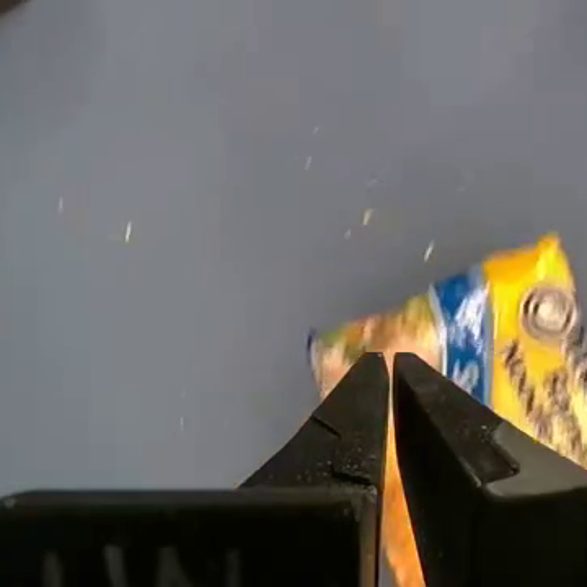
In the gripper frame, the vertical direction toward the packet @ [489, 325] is down.
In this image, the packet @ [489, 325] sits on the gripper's right.
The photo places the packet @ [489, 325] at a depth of 19.9 cm.
